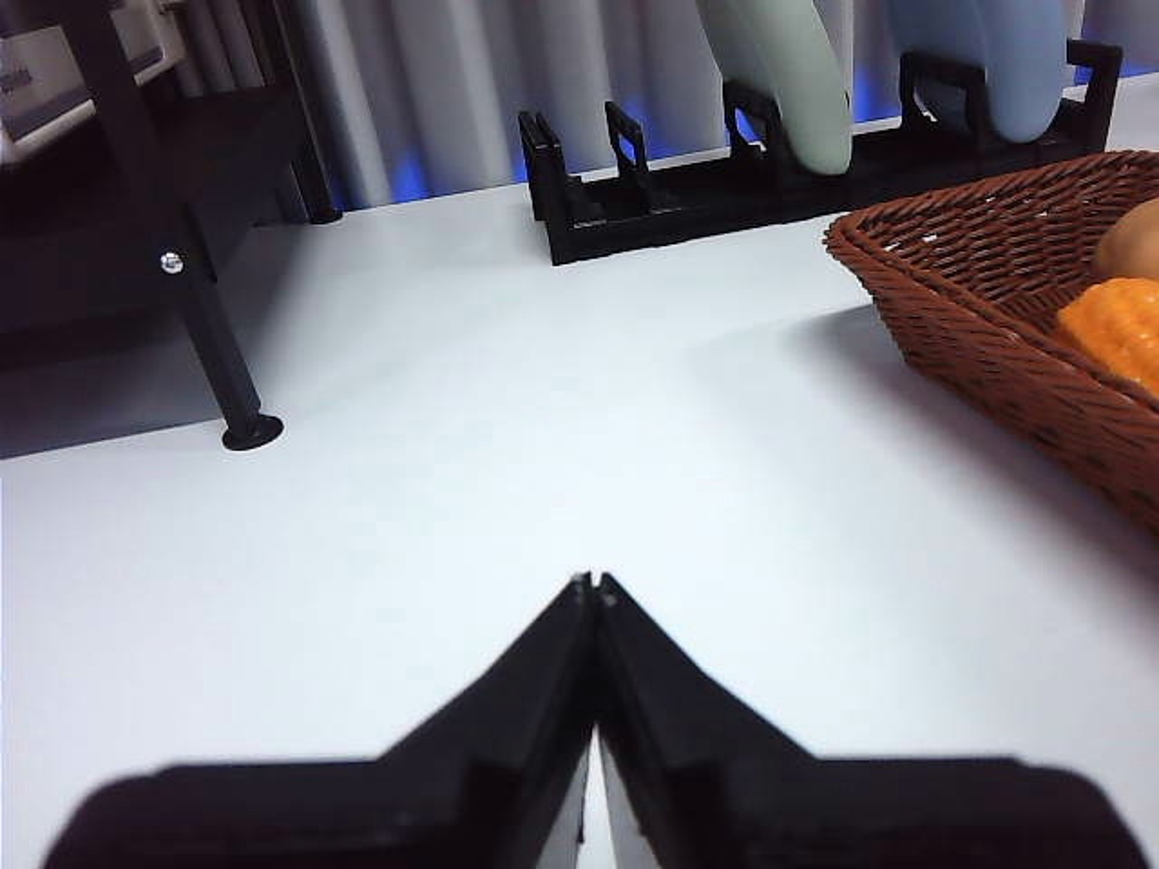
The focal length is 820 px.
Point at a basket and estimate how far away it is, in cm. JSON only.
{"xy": [971, 267], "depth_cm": 40.1}
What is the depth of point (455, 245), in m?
0.620
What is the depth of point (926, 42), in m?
0.610
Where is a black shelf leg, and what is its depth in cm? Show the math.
Location: (250, 429)
Edges: (186, 300), (259, 446)
Size in the image = √((259 − 186)² + (446 − 300)²) = 163 px
True size ≈ 7.6 cm
Distance from the camera = focal length × true size / size in the image = 820 × 7.6 / 163 = 38.2 cm
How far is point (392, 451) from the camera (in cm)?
38.1
